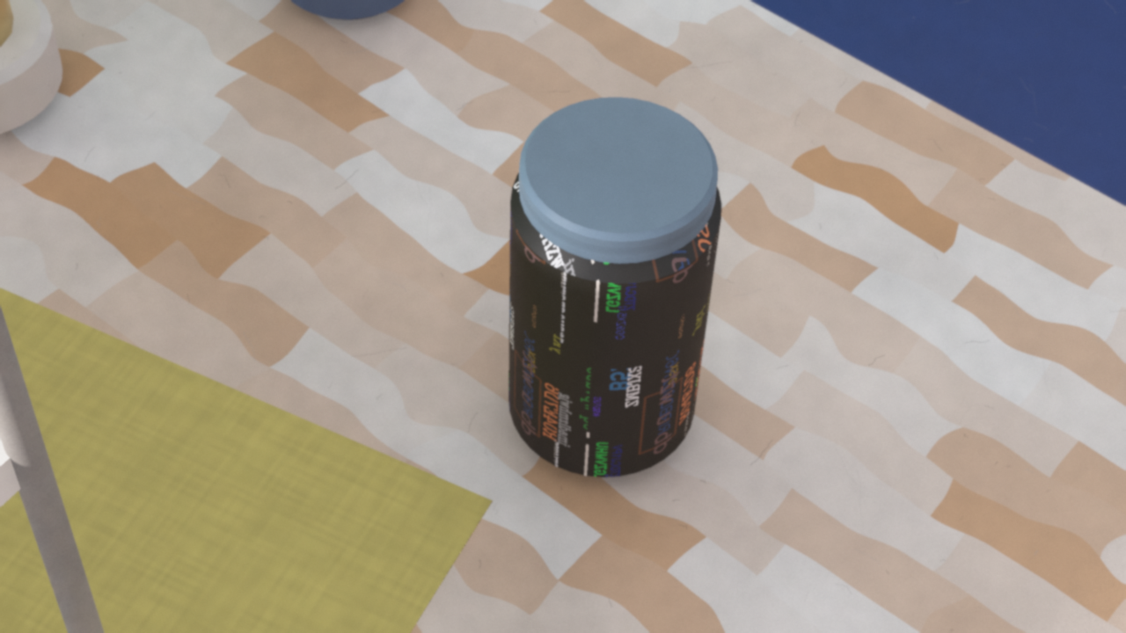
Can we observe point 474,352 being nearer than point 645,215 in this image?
No

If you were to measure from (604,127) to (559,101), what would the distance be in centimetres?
21.1

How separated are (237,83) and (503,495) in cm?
25.5

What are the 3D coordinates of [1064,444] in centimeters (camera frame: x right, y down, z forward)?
(19.8, 5.1, 75.2)

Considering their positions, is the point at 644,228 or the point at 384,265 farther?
the point at 384,265

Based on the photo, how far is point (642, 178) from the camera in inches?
25.33

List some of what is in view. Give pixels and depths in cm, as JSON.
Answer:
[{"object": "jar", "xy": [610, 283], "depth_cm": 64.0}]

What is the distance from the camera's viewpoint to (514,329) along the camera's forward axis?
699 mm

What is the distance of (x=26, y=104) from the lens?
83.6 centimetres

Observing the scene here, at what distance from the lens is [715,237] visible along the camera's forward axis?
2.155 ft

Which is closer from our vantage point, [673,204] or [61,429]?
[673,204]

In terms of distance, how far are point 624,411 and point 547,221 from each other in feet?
0.309

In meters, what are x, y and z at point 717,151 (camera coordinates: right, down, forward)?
(0.069, -0.073, 0.848)

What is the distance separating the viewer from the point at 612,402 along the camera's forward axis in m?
0.692

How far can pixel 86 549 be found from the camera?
0.709 meters

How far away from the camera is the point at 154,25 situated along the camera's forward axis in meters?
0.890

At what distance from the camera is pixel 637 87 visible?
2.863 feet

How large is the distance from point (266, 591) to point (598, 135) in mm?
208
